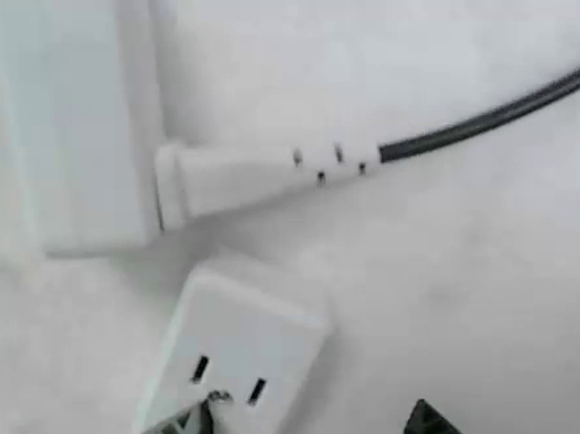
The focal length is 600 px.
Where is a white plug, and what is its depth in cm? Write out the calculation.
Location: (249, 328)
Edge pixels: (167, 336), (296, 399)
Size in the image = sqrt((296 - 167)^2 + (399 - 336)^2) = 144 px
Real size: about 3.2 cm
Distance = focal length * real size / size in the image = 600 * 3.2 / 144 = 13.3 cm
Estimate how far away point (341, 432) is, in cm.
13.6
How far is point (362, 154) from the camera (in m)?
0.106
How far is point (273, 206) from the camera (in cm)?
11.2
